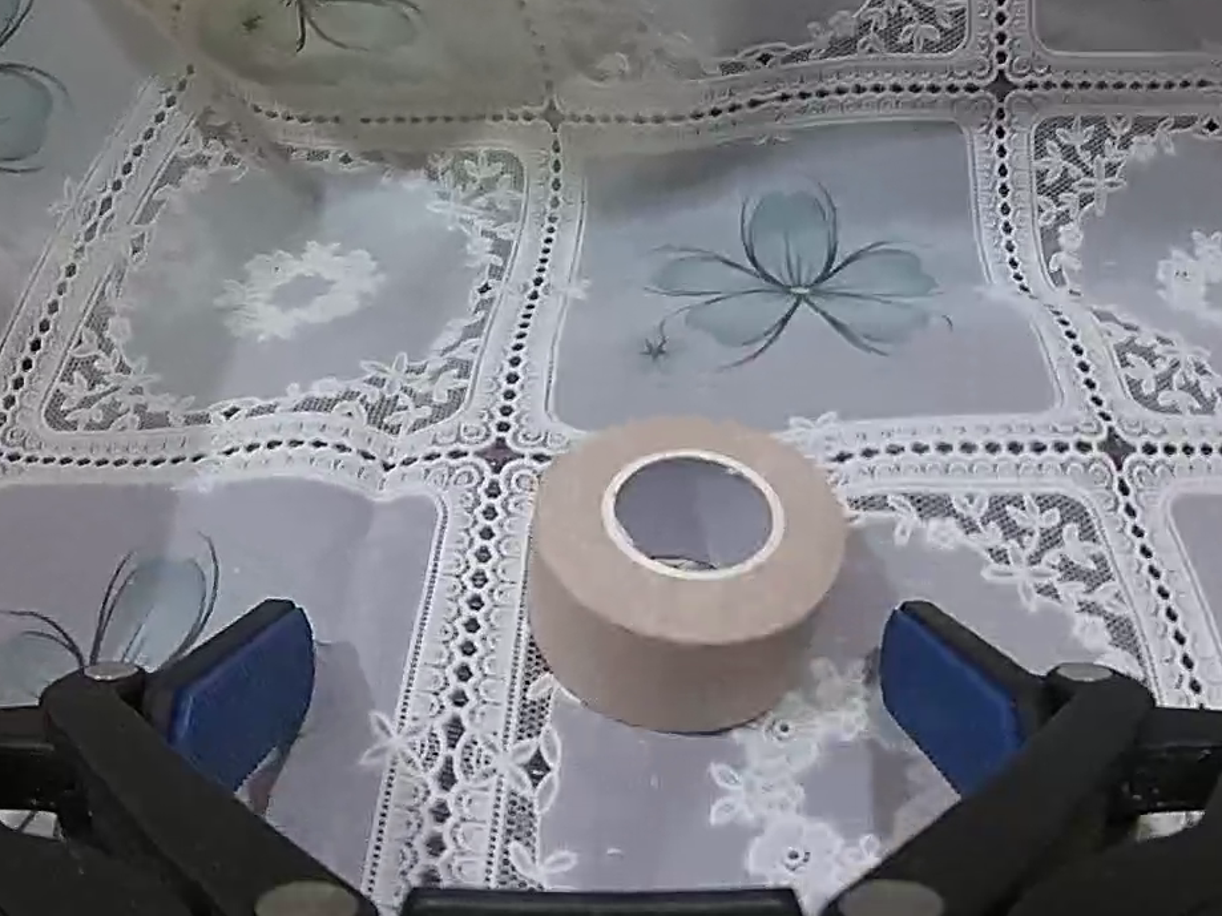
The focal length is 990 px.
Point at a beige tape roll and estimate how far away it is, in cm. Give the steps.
Position in the image: (686, 552)
Opposite edges: (649, 728), (711, 420)
Size in pixels = √((711 − 649)² + (728 − 420)²) = 314 px
Actual size ≈ 5.0 cm
Distance = focal length × actual size ÷ size in pixels = 990 × 5.0 ÷ 314 = 15.8 cm
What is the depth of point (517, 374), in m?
0.213
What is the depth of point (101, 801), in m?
0.074
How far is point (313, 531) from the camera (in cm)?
17.5
